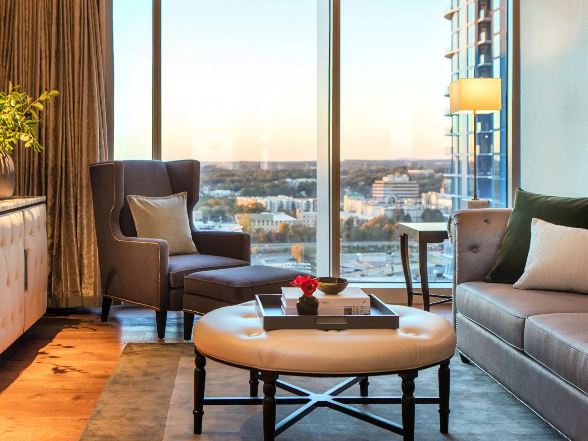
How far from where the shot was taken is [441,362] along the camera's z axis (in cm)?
206

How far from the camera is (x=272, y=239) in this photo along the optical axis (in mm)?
4855

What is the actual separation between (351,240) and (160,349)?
1.95 metres

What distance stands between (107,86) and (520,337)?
340 cm

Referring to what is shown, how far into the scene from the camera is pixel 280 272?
3555 millimetres

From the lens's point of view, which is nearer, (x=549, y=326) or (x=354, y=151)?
(x=549, y=326)

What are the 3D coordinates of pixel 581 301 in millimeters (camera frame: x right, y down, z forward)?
(1168, 331, 2504)

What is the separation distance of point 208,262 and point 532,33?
9.72 ft

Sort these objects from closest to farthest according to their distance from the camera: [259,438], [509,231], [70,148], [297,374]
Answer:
[297,374] → [259,438] → [509,231] → [70,148]

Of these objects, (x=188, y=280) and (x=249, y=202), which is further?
(x=249, y=202)

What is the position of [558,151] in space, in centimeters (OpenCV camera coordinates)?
(184, -48, 429)

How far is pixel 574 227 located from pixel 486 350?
710 millimetres

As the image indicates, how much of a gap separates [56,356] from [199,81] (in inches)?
92.1

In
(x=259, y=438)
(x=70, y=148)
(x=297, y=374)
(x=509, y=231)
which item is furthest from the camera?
(x=70, y=148)

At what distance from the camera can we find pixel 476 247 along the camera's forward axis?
124 inches

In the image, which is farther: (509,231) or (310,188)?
(310,188)

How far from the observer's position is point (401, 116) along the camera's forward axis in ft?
15.7

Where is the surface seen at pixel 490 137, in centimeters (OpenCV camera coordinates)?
(155, -65, 486)

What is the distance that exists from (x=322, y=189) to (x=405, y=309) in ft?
8.17

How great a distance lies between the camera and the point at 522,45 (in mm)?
4746

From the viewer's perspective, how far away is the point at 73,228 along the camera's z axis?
4328 mm

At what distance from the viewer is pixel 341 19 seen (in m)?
4.73

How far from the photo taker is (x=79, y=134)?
4312 millimetres
